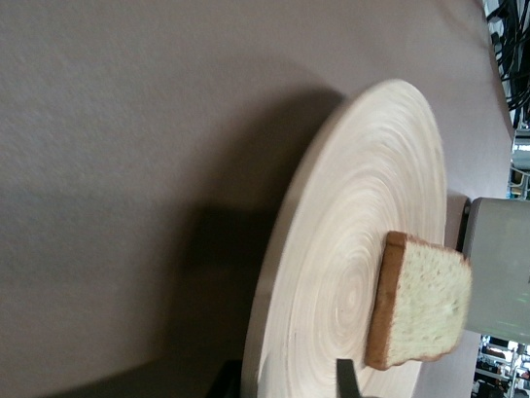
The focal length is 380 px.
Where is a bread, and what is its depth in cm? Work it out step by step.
Pixel: (424, 277)
Edge pixels: (410, 359), (432, 244)
Span in pixels = sqrt((432 - 410)^2 + (359 - 244)^2) = 117 px
Real span ≈ 10.3 cm
Depth = focal length * real span / span in pixels = 380 * 10.3 / 117 = 33.5 cm
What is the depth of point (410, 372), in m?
0.385
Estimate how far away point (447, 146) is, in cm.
52.8
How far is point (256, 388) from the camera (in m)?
0.136
